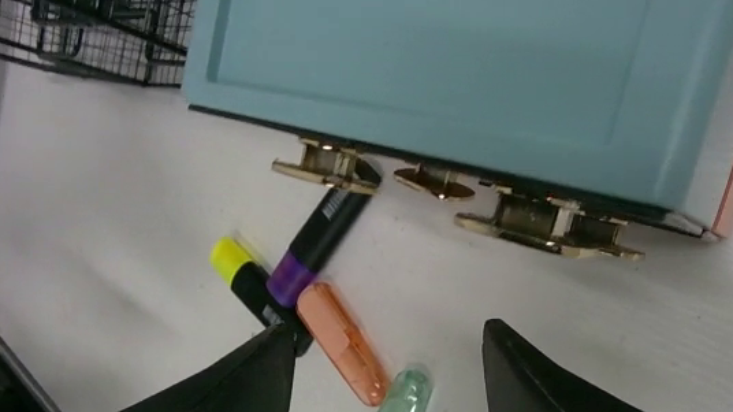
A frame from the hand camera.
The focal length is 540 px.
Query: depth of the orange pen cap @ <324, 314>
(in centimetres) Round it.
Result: Relative to the camera, the orange pen cap @ <324, 314> sits at a depth of 33 cm.
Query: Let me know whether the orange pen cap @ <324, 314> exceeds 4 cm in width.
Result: no
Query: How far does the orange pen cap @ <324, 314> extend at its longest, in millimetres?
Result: The span of the orange pen cap @ <324, 314> along its longest direction is 84 mm.
